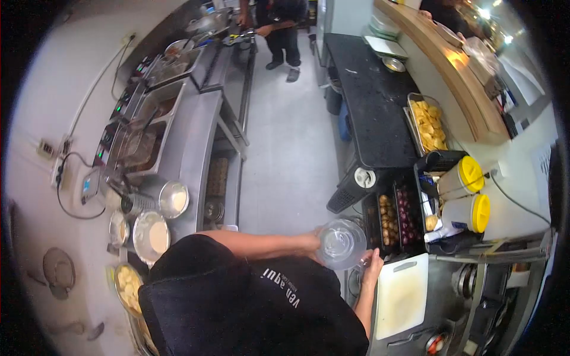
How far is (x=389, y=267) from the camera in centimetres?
55.8

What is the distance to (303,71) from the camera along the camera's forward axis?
1.818 meters

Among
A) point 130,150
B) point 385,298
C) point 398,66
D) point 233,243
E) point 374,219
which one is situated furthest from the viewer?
point 374,219

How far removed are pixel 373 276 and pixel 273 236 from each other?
28.0 cm

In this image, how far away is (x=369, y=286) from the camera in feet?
1.281

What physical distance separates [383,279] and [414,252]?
41.3 centimetres

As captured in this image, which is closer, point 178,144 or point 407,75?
point 178,144

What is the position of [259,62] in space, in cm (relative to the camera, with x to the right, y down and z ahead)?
(-32.3, -159.1, 194.7)

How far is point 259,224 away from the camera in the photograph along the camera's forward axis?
4.669 ft

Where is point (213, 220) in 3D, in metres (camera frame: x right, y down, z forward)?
(-0.509, 0.247, 1.228)

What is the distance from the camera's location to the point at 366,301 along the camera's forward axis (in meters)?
0.380

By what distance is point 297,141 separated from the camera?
162.9 centimetres

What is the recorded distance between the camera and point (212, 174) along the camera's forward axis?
52.39 inches

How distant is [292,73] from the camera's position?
1838 mm

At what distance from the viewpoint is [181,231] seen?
2.123 ft

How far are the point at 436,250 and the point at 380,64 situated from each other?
3.983 ft

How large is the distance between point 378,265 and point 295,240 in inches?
8.96

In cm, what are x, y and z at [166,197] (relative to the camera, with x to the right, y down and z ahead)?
(-50.3, 5.1, 66.5)

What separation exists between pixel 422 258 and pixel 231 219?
4.065ft

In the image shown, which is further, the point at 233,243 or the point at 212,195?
the point at 212,195

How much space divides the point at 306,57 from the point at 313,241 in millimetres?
2148

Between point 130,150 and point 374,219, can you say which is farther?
point 374,219

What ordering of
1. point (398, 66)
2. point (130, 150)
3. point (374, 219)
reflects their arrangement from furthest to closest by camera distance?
1. point (374, 219)
2. point (398, 66)
3. point (130, 150)
